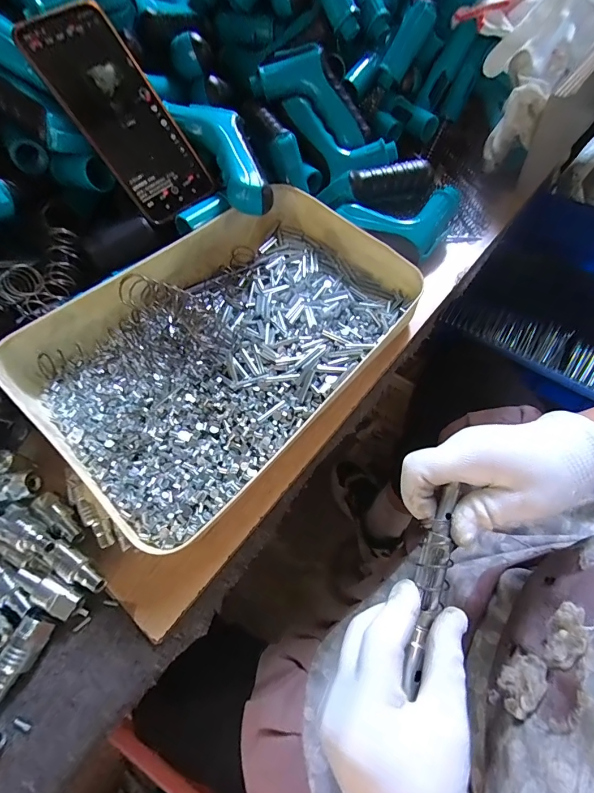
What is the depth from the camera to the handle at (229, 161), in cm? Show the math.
Edges: (195, 104), (265, 213)
Real span across the line of sight: about 12.5 cm
Span in the image = sqrt((265 - 195)^2 + (213 - 104)^2) = 130 px
Focal length: about 390 px
Distance from the camera = focal length * real span / span in the image = 390 * 12.5 / 130 = 37.5 cm
